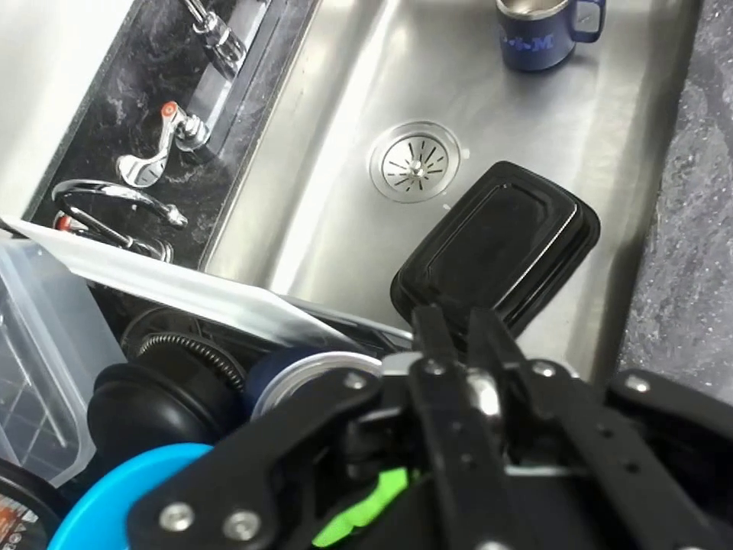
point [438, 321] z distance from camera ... 15.7 cm.
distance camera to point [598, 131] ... 66.4 cm.
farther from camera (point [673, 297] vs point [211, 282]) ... Point [673, 297].
